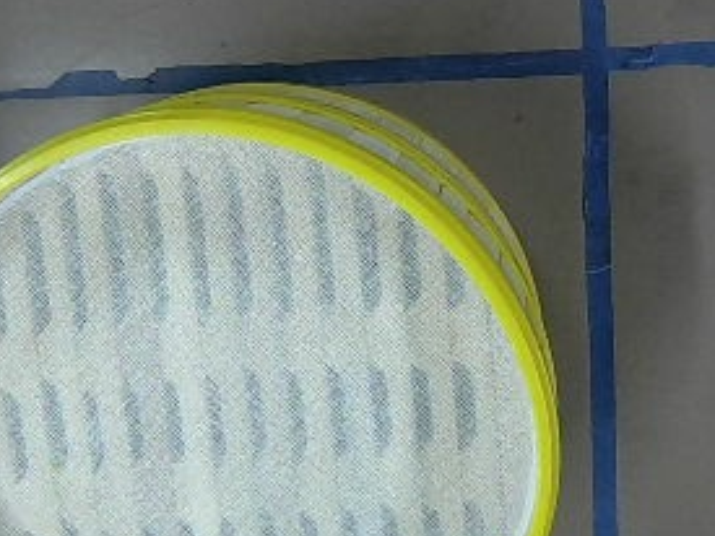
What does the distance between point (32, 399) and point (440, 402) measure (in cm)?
14.1

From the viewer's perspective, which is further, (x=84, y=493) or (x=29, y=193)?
(x=84, y=493)

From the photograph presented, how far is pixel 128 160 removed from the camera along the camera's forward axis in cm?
40.6

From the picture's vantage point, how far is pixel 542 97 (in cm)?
46.9

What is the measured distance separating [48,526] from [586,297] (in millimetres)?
219

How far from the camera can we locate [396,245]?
40.3 centimetres

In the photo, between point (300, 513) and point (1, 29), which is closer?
point (300, 513)

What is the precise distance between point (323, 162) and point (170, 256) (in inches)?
3.19

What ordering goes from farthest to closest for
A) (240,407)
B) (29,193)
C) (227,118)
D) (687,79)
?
(687,79)
(240,407)
(29,193)
(227,118)

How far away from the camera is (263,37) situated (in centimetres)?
47.6

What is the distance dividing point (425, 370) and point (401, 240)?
4.6 centimetres

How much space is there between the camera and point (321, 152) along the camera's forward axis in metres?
0.359

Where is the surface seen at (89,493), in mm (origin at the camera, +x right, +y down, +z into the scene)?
(-94, 79, 441)

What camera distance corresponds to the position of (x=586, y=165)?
47.3 centimetres

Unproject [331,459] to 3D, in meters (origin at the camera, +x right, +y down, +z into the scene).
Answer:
(-0.009, 0.066, 0.428)

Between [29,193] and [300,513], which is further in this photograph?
[300,513]

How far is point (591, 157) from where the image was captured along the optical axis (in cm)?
47.2

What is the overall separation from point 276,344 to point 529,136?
0.439ft

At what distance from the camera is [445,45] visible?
46.9cm

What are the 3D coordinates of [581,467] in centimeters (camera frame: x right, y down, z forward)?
(9.2, 8.2, 49.9)

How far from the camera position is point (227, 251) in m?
0.413

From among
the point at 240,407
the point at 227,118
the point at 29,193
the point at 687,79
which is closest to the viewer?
the point at 227,118

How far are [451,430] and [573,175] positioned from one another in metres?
0.122
